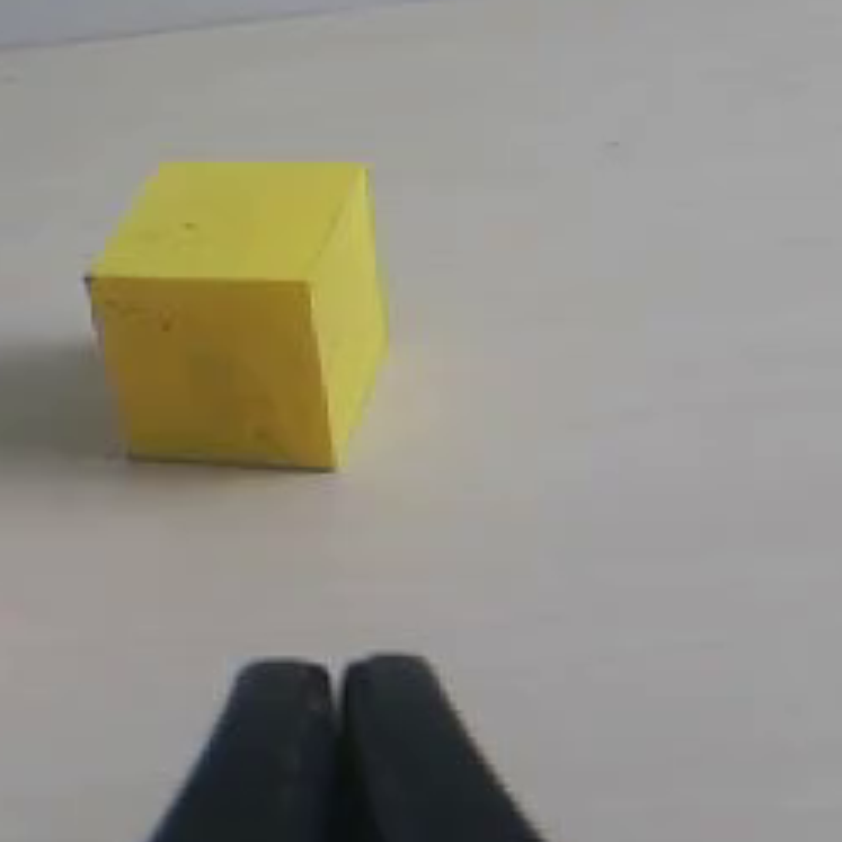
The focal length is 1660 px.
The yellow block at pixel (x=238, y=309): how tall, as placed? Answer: 6.0 cm
